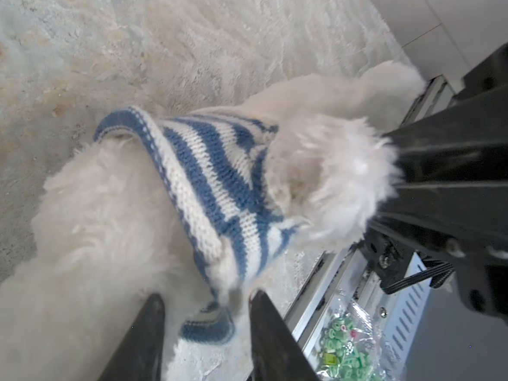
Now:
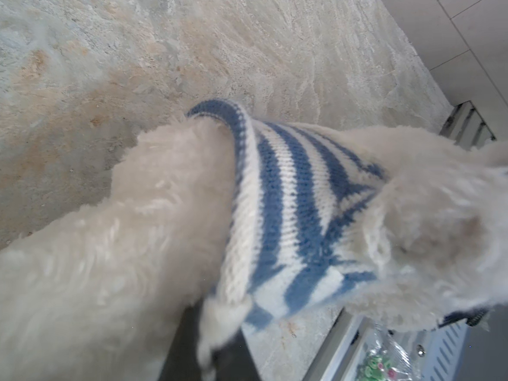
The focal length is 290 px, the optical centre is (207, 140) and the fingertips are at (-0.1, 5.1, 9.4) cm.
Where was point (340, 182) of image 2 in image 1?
[246, 141]
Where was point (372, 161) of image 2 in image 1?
[273, 123]
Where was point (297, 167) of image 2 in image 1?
[206, 141]
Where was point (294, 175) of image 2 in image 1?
[205, 150]
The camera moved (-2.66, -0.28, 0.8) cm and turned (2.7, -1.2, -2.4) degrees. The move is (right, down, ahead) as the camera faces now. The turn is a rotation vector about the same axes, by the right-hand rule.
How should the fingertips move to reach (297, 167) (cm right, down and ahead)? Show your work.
Same point in image 1: (206, 141)
Lens distortion: small
Without the rotation = (206, 141) rotated by (-2.7, 1.2, 2.4) degrees = (212, 155)
Shift in x = 212 - 297 = -85 px
Pixels from centre = 212 - 207 = 5 px
Depth = (focal length * move right - pixels from centre * move ahead) / shift = (290 * (-2.66) - 5 * 0.8) / (-85) = (-771.4 - 4) / (-85) = -775.4 / (-85) = 9.1 cm
Right of the camera = (x - centre x) * depth / focal length = (297 - 207) * 9.1 / 290 = 2.8 cm
Down from the camera = (y - centre y) * depth / focal length = (167 - 140) * 9.1 / 290 = 0.8 cm
From the fingertips = (right, down, depth) - fingertips = (2.8, 0.8, 9.1) - (-0.1, 5.1, 9.4) = (2.9, -4.3, -0.3) cm
Between the fingers? no
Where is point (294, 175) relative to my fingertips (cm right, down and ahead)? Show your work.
Same point in image 1: (205, 150)
Lens distortion: small
Without the rotation = (205, 150) rotated by (-2.7, 1.2, 2.4) degrees = (210, 164)
Shift in x = 210 - 294 = -84 px
Pixels from centre = 210 - 207 = 3 px
Depth = (focal length * move right - pixels from centre * move ahead) / shift = (290 * (-2.66) - 3 * 0.8) / (-84) = (-771.4 - 2.4) / (-84) = -773.8 / (-84) = 9.2 cm
Right of the camera = (x - centre x) * depth / focal length = (294 - 207) * 9.2 / 290 = 2.8 cm
Down from the camera = (y - centre y) * depth / focal length = (175 - 140) * 9.2 / 290 = 1.1 cm
From the fingertips = (right, down, depth) - fingertips = (2.8, 1.1, 9.2) - (-0.1, 5.1, 9.4) = (2.9, -4.0, -0.2) cm
Between the fingers? no
